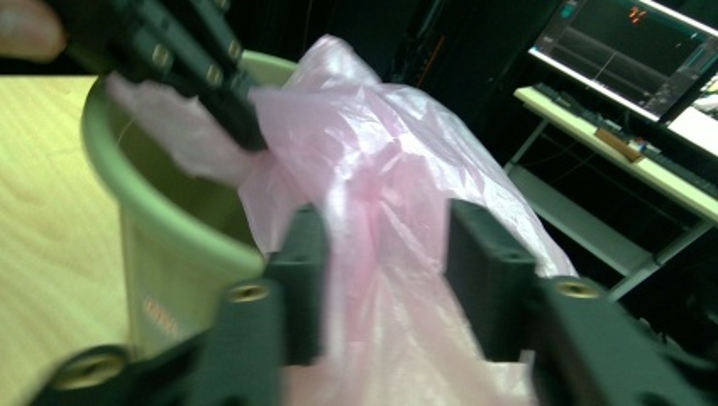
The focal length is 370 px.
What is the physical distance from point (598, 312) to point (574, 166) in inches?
79.71

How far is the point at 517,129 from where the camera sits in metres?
1.79

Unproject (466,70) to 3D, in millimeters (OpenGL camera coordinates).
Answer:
(499, 613, -1694)

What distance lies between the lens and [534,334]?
2.81 inches

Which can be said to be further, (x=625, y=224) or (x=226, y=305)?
(x=625, y=224)

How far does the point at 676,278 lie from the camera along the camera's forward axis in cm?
164.6

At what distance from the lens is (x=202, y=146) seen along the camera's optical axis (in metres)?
0.18

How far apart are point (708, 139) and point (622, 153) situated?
0.52m

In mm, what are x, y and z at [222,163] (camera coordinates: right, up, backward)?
(-68, 20, -184)

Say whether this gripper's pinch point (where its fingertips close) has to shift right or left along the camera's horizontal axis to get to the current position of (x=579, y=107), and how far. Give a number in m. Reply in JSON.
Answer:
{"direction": "right", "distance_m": 0.877}

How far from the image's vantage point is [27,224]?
311 mm

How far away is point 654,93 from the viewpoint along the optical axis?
1486 millimetres

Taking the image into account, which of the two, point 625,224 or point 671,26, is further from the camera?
point 625,224

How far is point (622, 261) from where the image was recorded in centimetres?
173.3

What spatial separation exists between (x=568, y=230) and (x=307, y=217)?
6.670ft

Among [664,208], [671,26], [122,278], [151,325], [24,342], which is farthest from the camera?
[664,208]

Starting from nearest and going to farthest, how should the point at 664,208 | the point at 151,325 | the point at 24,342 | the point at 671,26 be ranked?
the point at 151,325
the point at 24,342
the point at 671,26
the point at 664,208

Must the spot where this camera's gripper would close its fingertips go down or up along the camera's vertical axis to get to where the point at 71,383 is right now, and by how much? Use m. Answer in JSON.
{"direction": "down", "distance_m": 0.021}

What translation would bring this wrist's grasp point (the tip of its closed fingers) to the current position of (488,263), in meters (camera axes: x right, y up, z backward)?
(0.018, -0.006, 0.037)

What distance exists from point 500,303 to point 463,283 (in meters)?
0.01

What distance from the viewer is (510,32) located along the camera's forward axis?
1.50m

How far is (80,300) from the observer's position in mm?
282

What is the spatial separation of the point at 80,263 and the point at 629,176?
201.3 cm

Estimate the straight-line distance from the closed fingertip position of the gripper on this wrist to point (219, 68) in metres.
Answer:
0.11

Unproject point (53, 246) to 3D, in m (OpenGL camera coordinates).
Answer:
(-0.255, -0.036, -0.306)

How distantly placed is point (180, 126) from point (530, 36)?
5.314 feet

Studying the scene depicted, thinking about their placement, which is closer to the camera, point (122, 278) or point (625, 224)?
point (122, 278)
